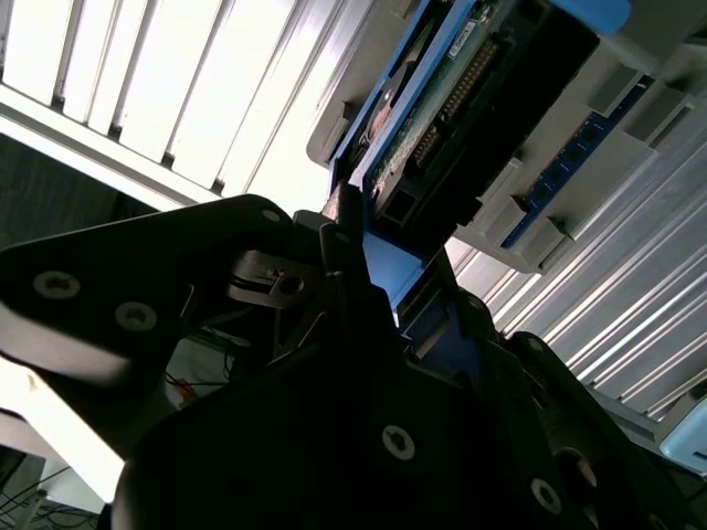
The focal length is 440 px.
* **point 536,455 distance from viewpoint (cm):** 7
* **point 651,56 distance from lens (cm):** 15
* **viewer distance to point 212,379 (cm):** 138
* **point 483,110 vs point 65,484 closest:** point 483,110
